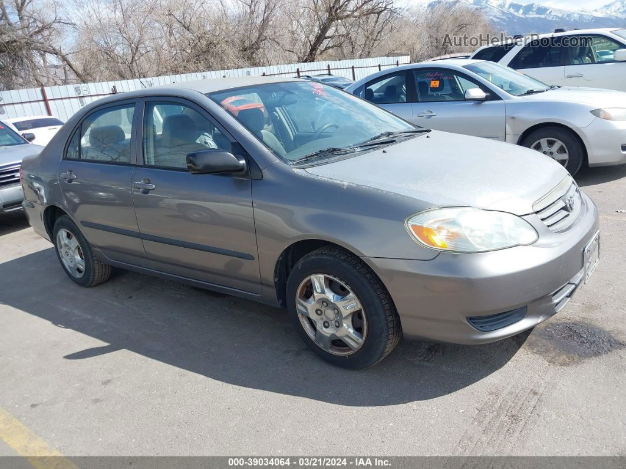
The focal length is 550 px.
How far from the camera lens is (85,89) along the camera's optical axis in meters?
19.9

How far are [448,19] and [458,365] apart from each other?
56.7 meters

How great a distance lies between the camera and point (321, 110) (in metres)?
4.07

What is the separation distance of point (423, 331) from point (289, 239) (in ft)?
3.06

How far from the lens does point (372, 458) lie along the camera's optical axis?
8.41ft

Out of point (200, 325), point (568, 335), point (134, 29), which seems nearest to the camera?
point (568, 335)

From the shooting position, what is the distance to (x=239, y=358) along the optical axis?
11.7 ft

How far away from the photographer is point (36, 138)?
13023 mm

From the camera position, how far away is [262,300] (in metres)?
3.63

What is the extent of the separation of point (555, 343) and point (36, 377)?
10.9 feet

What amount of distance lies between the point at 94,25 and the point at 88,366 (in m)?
29.5

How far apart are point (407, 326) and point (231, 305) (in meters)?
1.86

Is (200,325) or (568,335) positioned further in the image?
(200,325)

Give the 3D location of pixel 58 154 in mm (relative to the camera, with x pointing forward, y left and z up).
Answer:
(4922, 2276, 716)

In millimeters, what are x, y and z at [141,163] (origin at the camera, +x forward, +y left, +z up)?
(4113, 1278, 532)

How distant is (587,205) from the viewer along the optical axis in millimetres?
3518

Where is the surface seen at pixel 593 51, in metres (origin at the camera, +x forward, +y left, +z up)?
(9.20, -4.68, 3.06)

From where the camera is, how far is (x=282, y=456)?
2645 mm

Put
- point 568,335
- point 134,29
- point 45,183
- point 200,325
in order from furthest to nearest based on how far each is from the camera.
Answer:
1. point 134,29
2. point 45,183
3. point 200,325
4. point 568,335

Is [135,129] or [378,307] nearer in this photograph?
[378,307]

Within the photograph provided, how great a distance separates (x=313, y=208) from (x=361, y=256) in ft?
1.35

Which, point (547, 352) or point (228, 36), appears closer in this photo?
point (547, 352)

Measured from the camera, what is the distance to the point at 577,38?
9219 millimetres
